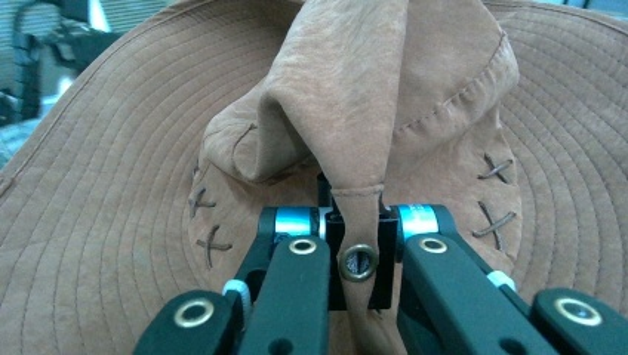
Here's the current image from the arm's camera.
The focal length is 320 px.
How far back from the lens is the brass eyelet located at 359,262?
approx. 3.5 in
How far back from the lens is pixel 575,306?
approx. 2.2 in
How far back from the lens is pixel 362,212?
approx. 3.4 in
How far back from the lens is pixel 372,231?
approx. 3.4 in
